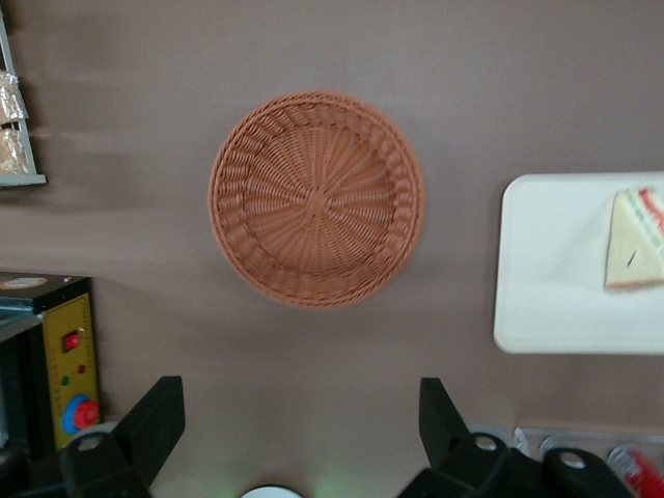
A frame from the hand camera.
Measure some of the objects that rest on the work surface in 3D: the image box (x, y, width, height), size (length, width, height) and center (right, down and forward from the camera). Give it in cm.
- brown wicker basket: [209, 91, 216, 217], [28.3, 28.2, 5.6], [-2.1, -6.4, 56.8] cm

